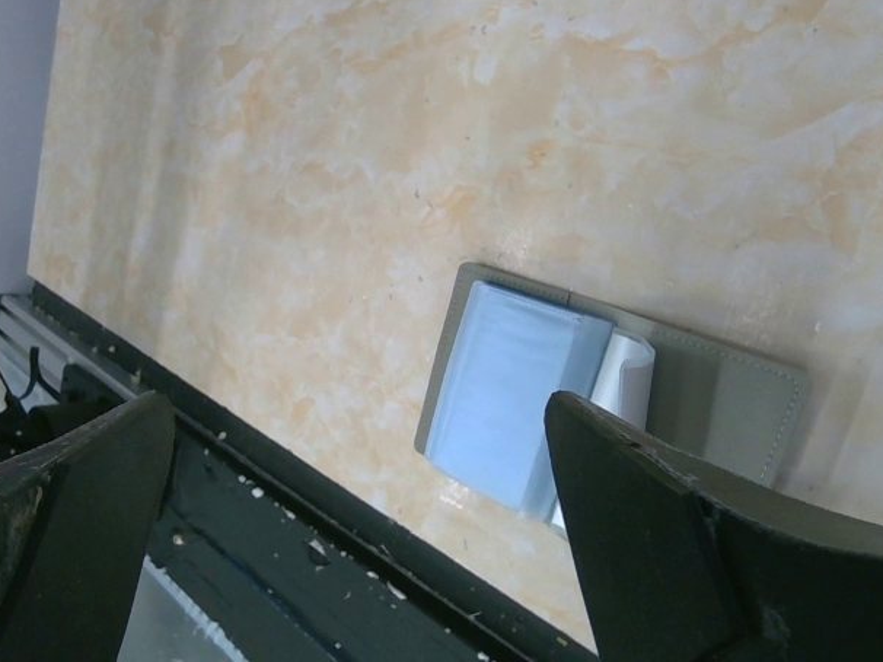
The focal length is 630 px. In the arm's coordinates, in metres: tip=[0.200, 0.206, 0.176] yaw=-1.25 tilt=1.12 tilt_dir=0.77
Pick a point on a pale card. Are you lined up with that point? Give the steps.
Pale card: at (628, 368)
Going straight down, the gripper lands at: (612, 386)
Offset right in the picture ≈ 0.012 m
Offset up in the picture ≈ 0.009 m
Picture right, in the arm's axes = (cos(yaw), sin(yaw)) = (cos(-1.25), sin(-1.25)) = (0.315, -0.949)
Picture up, in the arm's axes = (-sin(yaw), cos(yaw)) = (0.949, 0.315)
Move = offset right × picture right + offset up × picture up = 0.012 × (0.315, -0.949) + 0.009 × (0.949, 0.315) = (0.012, -0.009) m
New position = tip + move = (0.200, 0.206) + (0.012, -0.009) = (0.212, 0.197) m
Distance to move = √(0.012² + (-0.009)²) = 0.015 m
Lined up (within 0.02 m)? 0.015 < 0.02, so yes
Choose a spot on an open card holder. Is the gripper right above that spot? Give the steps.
Open card holder: at (733, 400)
Going straight down, the gripper lands at: (612, 386)
Offset right in the picture ≈ 0.047 m
Offset up in the picture ≈ -0.003 m
Picture right, in the arm's axes = (cos(yaw), sin(yaw)) = (cos(-1.25), sin(-1.25)) = (0.315, -0.949)
Picture up, in the arm's axes = (-sin(yaw), cos(yaw)) = (0.949, 0.315)
Move = offset right × picture right + offset up × picture up = 0.047 × (0.315, -0.949) + (-0.003) × (0.949, 0.315) = (0.012, -0.046) m
New position = tip + move = (0.200, 0.206) + (0.012, -0.046) = (0.212, 0.160) m
Distance to move = √(0.012² + (-0.046)²) = 0.048 m
Lined up (within 0.02 m)? 0.048 ≥ 0.02, so no
